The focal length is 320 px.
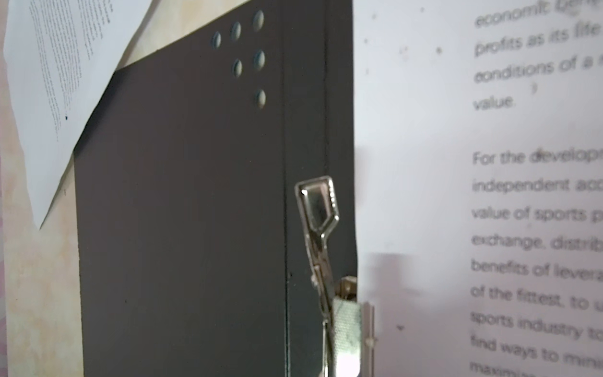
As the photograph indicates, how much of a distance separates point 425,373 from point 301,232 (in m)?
0.062

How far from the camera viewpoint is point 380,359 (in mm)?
96

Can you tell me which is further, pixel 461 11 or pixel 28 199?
pixel 28 199

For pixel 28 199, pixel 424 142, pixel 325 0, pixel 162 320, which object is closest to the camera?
pixel 424 142

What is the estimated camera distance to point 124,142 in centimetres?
22.7

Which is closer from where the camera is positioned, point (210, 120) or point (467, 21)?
point (467, 21)

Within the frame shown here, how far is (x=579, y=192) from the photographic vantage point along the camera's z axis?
0.065 m

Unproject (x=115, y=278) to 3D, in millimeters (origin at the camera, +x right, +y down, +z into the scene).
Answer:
(-124, 59, 238)

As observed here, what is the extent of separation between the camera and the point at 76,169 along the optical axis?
0.932 ft

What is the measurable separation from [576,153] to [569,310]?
0.114ft

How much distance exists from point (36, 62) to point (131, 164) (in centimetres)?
21.9

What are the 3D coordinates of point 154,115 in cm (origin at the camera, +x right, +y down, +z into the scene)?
(-8.0, -3.7, 20.1)

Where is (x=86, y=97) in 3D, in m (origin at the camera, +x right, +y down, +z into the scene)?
(-0.157, -0.062, 0.276)

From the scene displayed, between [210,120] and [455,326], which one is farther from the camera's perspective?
[210,120]

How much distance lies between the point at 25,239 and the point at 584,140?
492 mm

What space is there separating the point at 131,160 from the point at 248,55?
0.387ft

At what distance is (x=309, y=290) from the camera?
12.0cm

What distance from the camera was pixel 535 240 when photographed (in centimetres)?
7.0

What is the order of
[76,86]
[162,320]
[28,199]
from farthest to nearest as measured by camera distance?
[28,199], [76,86], [162,320]

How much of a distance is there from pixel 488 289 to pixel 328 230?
0.176 feet

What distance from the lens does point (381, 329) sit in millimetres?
97

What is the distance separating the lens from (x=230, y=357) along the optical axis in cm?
15.3

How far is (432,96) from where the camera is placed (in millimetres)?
89
